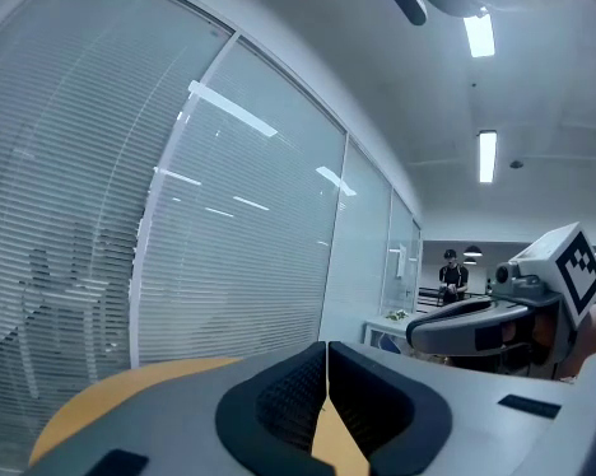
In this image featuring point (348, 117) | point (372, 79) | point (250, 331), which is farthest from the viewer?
point (372, 79)

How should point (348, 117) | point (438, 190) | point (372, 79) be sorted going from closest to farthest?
1. point (348, 117)
2. point (372, 79)
3. point (438, 190)

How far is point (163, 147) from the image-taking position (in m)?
0.72

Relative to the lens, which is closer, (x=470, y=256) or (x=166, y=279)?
(x=166, y=279)

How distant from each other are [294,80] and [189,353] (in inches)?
70.37

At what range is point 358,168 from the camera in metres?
1.81

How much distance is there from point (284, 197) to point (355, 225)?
86.7 cm

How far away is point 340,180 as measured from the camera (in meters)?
1.60

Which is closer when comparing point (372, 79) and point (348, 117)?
point (348, 117)

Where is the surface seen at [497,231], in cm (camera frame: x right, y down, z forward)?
(415.9, -23.5, 280.8)

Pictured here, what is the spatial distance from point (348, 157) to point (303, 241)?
0.97 meters

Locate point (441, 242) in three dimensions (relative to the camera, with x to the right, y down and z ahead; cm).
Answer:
(320.1, 5.8, 361.4)

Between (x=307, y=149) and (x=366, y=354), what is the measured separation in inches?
55.85

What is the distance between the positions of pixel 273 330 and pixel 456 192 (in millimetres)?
4674

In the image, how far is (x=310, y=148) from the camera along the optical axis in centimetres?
133.7

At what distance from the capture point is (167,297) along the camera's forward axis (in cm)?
72.8

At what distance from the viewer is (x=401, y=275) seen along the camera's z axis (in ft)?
8.99

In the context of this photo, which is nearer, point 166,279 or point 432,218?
point 166,279

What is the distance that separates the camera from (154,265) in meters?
0.70

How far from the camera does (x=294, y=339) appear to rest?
47.56 inches

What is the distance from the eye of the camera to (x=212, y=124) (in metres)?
0.86

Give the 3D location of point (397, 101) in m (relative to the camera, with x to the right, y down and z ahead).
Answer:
(1.384, -2.043, 2.270)

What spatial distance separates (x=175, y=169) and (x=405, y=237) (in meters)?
3.12
